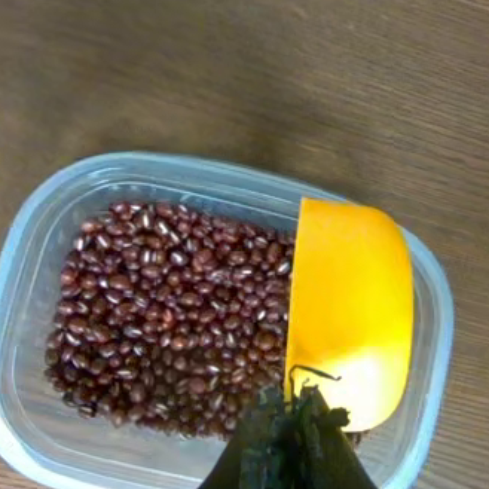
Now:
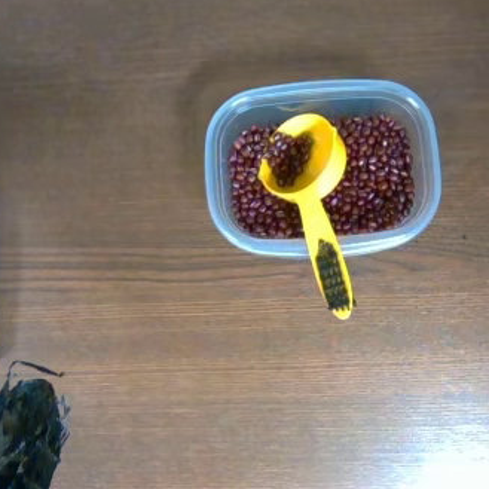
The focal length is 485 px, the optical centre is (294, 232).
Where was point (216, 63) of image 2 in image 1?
[122, 54]
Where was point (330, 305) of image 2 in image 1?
out of view
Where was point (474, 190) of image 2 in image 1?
[459, 400]
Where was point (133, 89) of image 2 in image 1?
out of view
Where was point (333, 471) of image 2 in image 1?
out of view
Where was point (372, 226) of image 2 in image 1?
hidden
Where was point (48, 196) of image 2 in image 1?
out of view
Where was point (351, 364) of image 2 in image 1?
out of view
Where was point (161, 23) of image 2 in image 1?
out of view
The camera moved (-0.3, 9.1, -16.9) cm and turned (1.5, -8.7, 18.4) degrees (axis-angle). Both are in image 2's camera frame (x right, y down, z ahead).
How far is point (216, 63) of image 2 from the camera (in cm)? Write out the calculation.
Match in image 1: (122, 54)
Lens distortion: small
With the camera's turn undone = (122, 54) rotated by (-1.5, 8.7, -18.4) degrees = (159, 124)
Parallax in y = 124 - 63 = 61 px
Pixels from centre = 124 - 232 = -108 px
Depth = (focal length * move down - pixels from centre * move ahead) / parallax = (485 * 9.1 - (-108) * (-16.9)) / 61 = (4413.5 - 1825.2) / 61 = 2588.3 / 61 = 42.4 cm
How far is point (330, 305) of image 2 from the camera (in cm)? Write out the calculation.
Match in image 1: out of view, so can't triangulate
Depth ~ 30.0 cm
